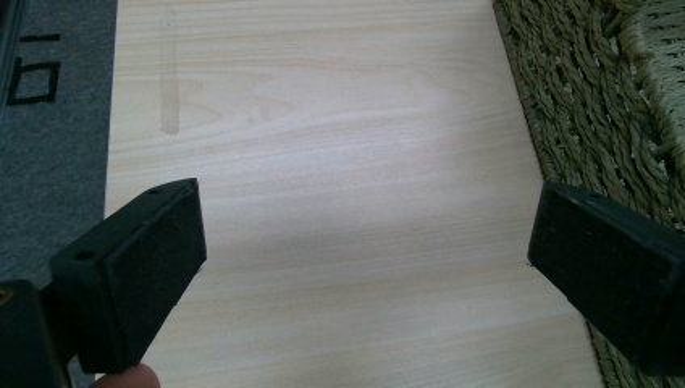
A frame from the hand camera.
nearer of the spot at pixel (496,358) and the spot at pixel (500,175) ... the spot at pixel (496,358)
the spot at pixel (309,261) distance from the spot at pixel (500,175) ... 11.7cm
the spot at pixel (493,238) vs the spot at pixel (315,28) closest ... the spot at pixel (493,238)
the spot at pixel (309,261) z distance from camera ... 17.7cm
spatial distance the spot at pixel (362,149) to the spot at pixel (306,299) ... 8.6cm
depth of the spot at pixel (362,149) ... 19.7cm
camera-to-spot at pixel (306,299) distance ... 17.2cm
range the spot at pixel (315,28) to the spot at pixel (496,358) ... 21.1cm
